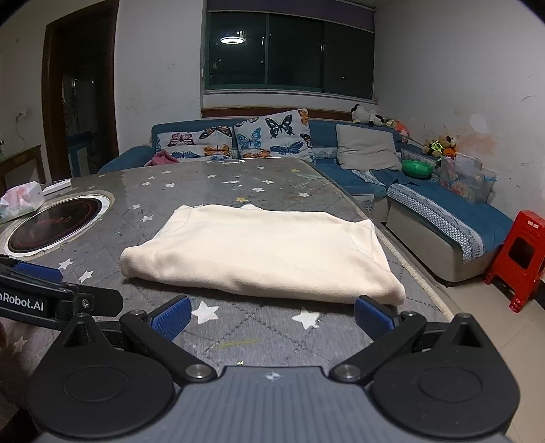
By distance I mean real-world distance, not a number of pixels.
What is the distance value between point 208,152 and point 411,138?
193.1cm

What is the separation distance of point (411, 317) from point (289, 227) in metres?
0.225

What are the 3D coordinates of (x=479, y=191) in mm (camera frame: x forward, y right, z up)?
(1322, 1457, 310)

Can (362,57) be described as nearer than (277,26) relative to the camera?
No

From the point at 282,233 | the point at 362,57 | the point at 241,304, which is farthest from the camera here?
the point at 362,57

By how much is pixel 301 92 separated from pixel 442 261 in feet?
7.047

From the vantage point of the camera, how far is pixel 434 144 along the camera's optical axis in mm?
1772

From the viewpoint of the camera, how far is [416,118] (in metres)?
2.044

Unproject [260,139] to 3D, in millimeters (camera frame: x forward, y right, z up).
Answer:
(1849, -88, 734)

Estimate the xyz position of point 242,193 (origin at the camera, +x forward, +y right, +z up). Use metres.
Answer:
(0.461, -0.054, 0.078)

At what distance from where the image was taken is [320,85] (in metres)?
2.555

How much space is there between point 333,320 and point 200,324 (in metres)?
0.113

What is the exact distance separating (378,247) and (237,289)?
17.0cm

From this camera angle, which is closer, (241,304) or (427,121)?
(241,304)

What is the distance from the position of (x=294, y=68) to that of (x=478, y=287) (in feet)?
8.980

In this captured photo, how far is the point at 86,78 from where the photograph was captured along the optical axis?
2.432m

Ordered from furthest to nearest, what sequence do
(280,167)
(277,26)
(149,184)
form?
(277,26), (280,167), (149,184)

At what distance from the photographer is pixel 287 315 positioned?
21.0cm

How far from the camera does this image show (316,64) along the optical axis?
2419 millimetres

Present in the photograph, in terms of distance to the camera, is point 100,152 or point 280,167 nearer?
point 280,167

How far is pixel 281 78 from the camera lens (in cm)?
244.8

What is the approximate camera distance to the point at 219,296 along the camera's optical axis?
0.741ft

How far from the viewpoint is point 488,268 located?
44.86 inches
